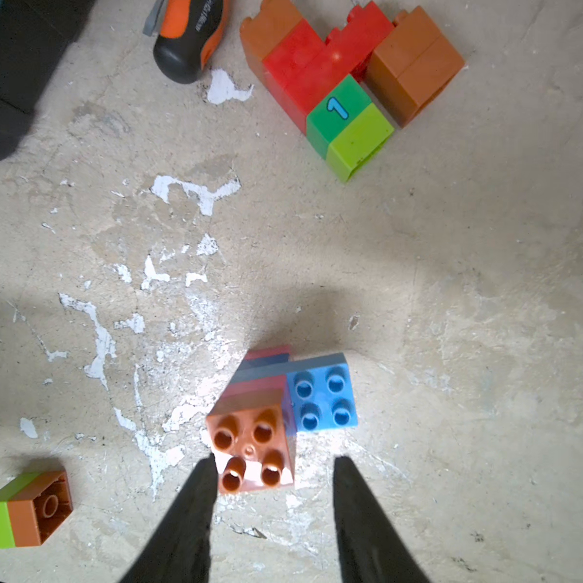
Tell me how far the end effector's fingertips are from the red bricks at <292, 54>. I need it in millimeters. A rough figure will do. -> Approximately 193 mm.
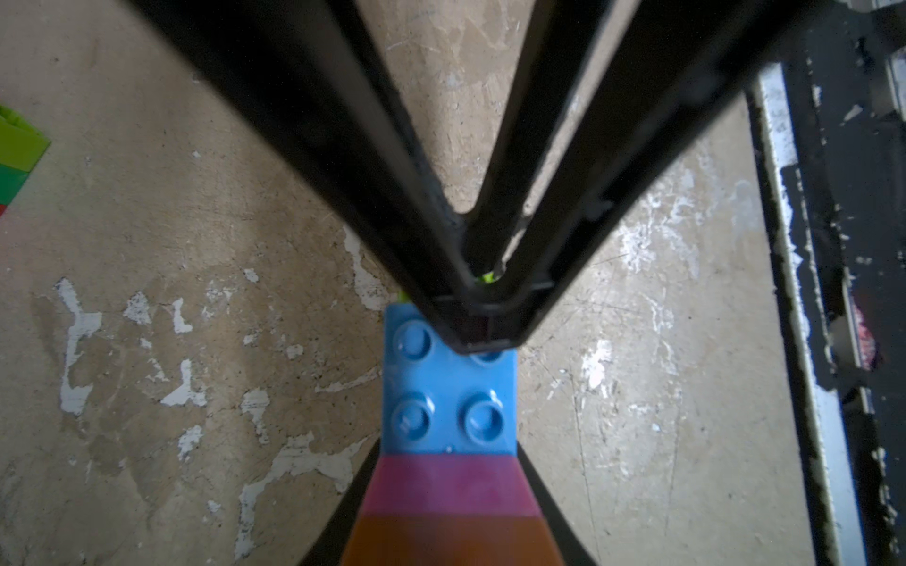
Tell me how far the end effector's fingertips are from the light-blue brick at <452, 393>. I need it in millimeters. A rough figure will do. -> Approximately 33 mm.
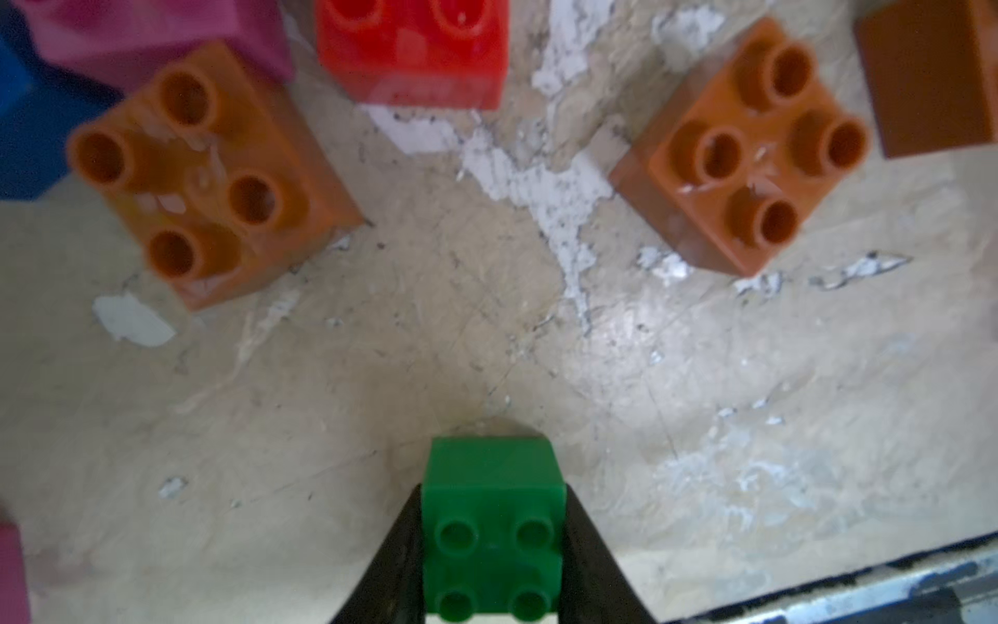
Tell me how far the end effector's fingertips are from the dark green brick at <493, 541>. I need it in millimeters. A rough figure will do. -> Approximately 18 mm.
